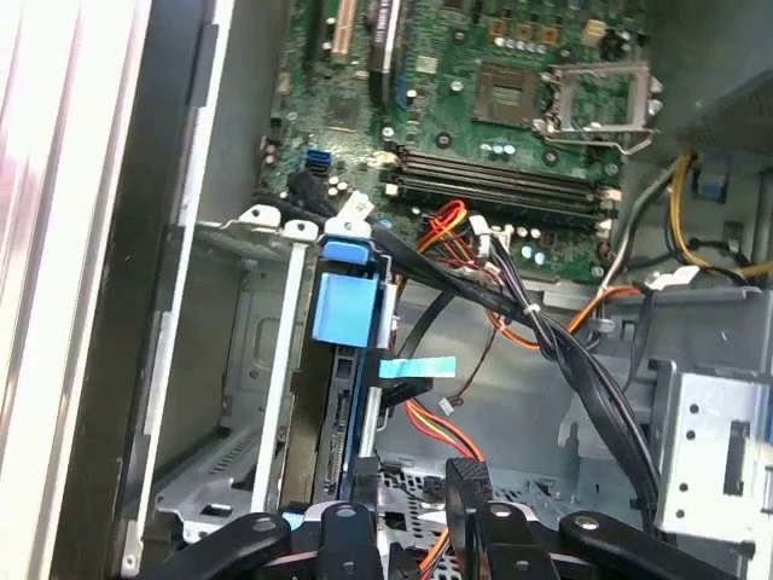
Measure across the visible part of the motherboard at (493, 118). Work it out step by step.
True size ≈ 23.8 cm
Edge pixels: (280, 72), (627, 147)
Apparent size = √((627 − 280)² + (147 − 72)²) = 355 px
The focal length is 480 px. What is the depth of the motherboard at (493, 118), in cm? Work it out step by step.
Distance = focal length × true size ÷ apparent size = 480 × 23.8 ÷ 355 = 32.2 cm
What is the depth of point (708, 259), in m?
0.337
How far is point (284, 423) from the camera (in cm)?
18.6
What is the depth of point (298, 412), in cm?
18.7
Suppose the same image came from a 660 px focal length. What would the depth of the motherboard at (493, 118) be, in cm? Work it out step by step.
Distance = focal length × true size ÷ apparent size = 660 × 23.8 ÷ 355 = 44.2 cm
